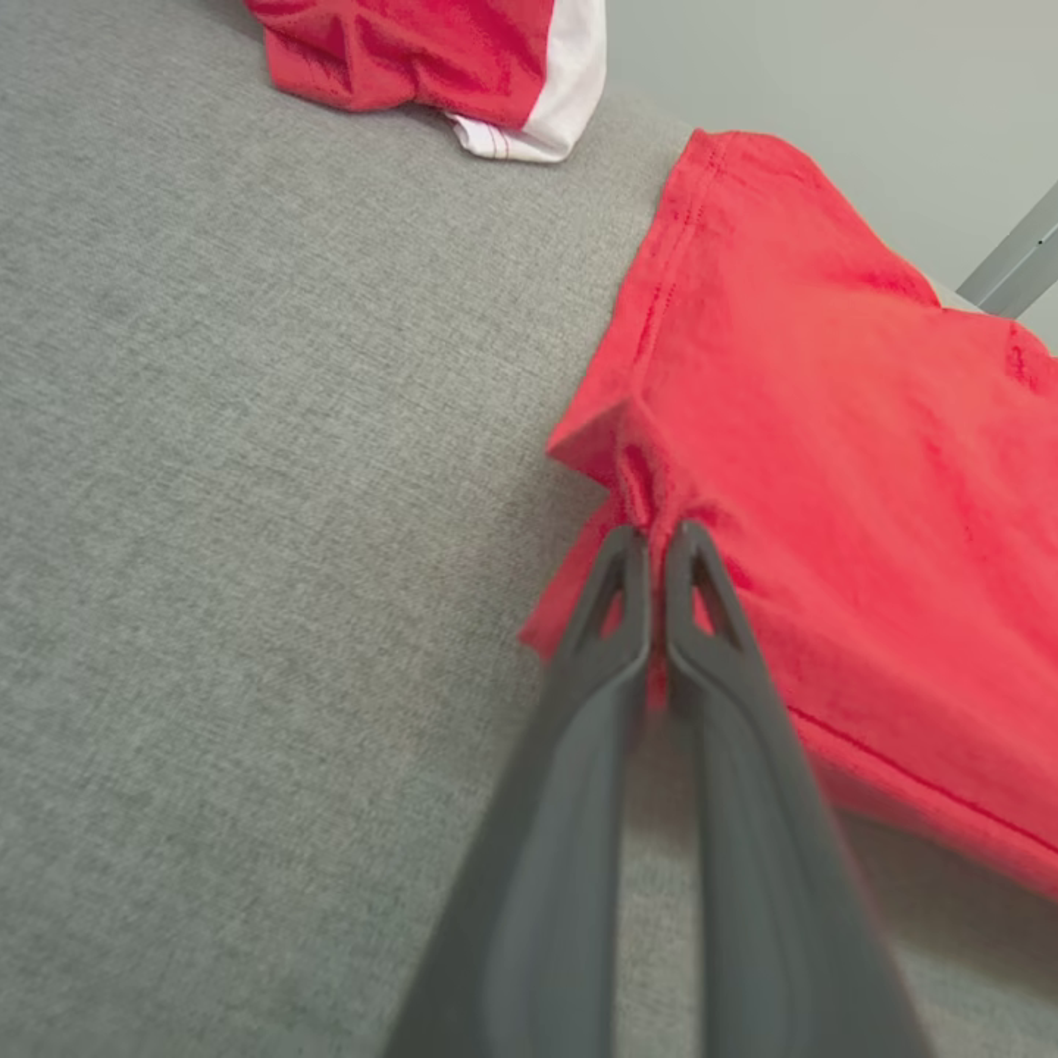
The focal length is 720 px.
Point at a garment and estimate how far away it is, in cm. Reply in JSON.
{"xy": [498, 60], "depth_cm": 25.4}
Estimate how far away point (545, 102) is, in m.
0.255
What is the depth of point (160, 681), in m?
0.124
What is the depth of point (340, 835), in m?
0.125
